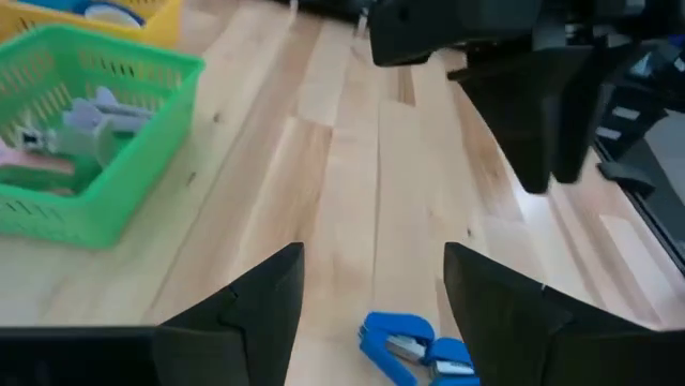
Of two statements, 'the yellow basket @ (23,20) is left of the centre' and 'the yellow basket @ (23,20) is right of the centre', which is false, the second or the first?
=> the second
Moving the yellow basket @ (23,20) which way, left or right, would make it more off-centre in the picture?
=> left
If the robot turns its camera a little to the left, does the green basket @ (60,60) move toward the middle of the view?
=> yes
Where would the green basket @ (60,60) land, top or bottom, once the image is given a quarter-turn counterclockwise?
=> bottom
